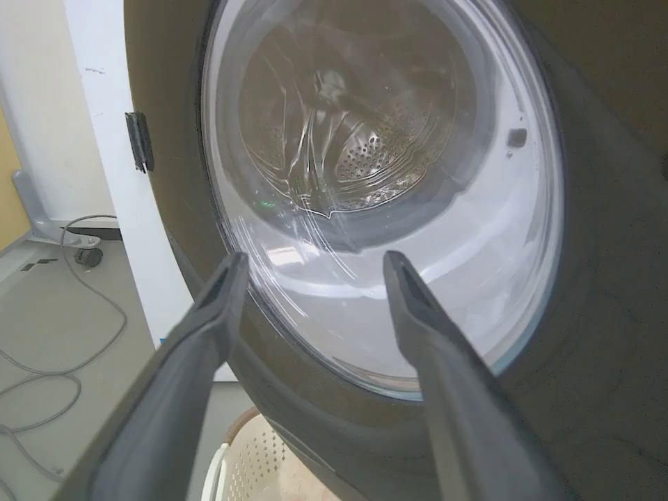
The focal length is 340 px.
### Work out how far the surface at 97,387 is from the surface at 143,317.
about 182 mm

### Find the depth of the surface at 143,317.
about 766 mm

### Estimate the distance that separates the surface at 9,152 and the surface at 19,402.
about 635 mm

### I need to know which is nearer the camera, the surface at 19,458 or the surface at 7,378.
the surface at 19,458

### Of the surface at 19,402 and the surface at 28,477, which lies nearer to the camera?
the surface at 28,477

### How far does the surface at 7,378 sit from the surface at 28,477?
about 237 mm

